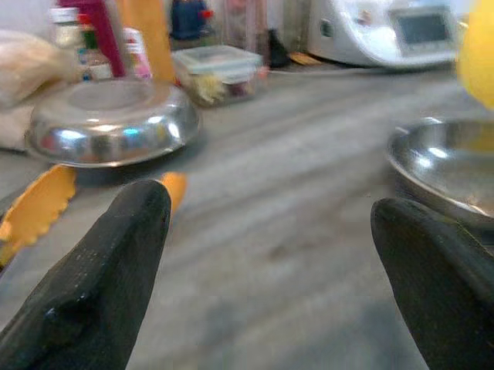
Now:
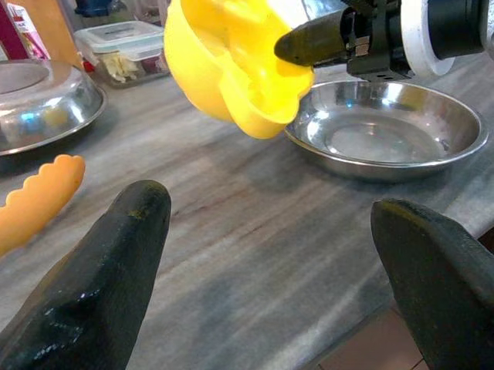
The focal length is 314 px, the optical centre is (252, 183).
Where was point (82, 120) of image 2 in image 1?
[178, 139]
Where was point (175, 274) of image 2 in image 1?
[287, 318]
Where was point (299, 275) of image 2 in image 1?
hidden
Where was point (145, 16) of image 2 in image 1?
[236, 41]
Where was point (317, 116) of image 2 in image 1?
[427, 155]
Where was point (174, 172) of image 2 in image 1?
[271, 200]
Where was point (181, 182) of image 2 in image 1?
[280, 212]
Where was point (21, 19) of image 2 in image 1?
[135, 42]
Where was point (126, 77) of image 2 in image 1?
[214, 98]
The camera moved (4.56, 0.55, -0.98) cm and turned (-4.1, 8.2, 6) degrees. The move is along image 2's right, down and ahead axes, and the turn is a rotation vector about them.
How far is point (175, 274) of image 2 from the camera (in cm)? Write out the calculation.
In image 1: (287, 318)
Lens distortion: small
Corrected for the turn = (287, 318) rotated by (4.1, -8.2, -6) degrees = (254, 289)
Disparity in x = 254 - 175 = 79 px
Pixels from centre = 254 - 252 = 2 px
Depth = (focal length * move right - pixels from centre * move ahead) / disparity = (314 * 4.56 - 2 * (-0.98)) / 79 = (1431.84 - (-1.96)) / 79 = 1433.8 / 79 = 18.1 cm
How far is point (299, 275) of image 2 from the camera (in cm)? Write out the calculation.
In image 1: hidden, so can't triangulate
Estimated depth ~ 17.6 cm
